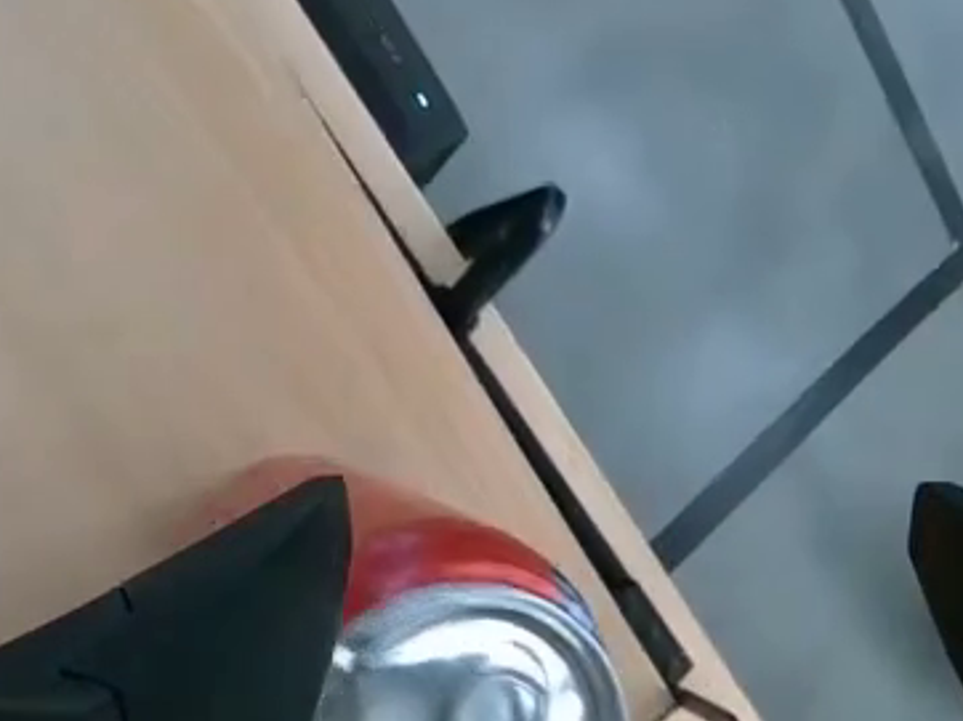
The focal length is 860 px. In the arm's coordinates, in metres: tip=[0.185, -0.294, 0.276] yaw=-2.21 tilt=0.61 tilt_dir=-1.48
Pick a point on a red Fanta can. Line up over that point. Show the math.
Red Fanta can: pixel (437, 682)
Going straight down, the gripper lands at: (376, 447)
Error right in the image ≈ -0.004 m
Error up in the image ≈ -0.043 m
Image right, in the arm's axes = (cos(yaw), sin(yaw)) = (cos(-2.21), sin(-2.21)) = (-0.597, -0.803)
Image up, in the arm's axes = (-sin(yaw), cos(yaw)) = (0.803, -0.597)
Move = error right × image right + error up × image up = -0.004 × (-0.597, -0.803) + (-0.043) × (0.803, -0.597) = (-0.032, 0.029) m
Target = tip + move = (0.185, -0.294) + (-0.032, 0.029) = (0.153, -0.265) m
Length of the move = √((-0.032)² + 0.029²) = 0.043 m
Lined up already (within 0.02 m)? 0.043 ≥ 0.02, so no
